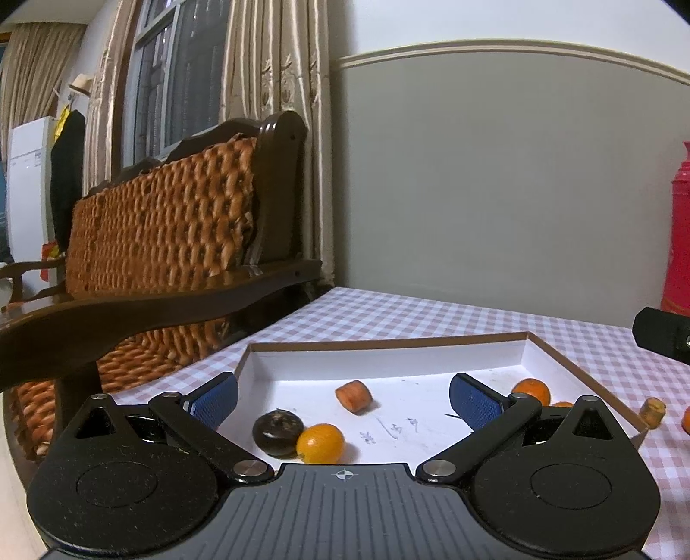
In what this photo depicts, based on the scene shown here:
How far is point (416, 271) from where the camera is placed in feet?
2.19

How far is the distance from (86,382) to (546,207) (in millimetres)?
765

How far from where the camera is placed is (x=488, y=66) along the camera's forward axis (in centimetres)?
47.6

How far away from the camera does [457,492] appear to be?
53mm

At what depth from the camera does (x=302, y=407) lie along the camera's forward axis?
0.953 feet

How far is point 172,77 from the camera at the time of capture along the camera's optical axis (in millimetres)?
1072

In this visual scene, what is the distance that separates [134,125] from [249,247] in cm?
156.1

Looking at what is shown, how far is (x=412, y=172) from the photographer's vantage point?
2.027ft

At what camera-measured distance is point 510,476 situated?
5.3 centimetres

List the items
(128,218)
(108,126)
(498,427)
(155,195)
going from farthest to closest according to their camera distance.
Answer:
1. (108,126)
2. (128,218)
3. (155,195)
4. (498,427)

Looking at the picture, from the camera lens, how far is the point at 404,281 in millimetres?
686

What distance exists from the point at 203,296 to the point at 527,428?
0.43 meters

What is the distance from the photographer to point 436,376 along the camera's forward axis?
341mm

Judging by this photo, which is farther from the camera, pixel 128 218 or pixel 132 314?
pixel 128 218

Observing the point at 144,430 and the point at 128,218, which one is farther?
the point at 128,218

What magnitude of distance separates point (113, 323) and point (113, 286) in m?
0.78

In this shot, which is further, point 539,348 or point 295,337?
point 295,337

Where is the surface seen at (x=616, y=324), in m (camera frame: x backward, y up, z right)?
(-0.466, -0.054, 0.537)

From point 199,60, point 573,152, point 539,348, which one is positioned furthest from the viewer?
point 199,60

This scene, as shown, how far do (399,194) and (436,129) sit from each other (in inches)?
6.43

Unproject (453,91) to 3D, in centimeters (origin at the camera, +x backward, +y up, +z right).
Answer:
(-52.9, 41.5, 21.9)

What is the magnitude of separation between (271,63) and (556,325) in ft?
2.73

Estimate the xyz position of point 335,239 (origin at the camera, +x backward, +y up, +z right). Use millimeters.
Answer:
(-748, 134, -21)
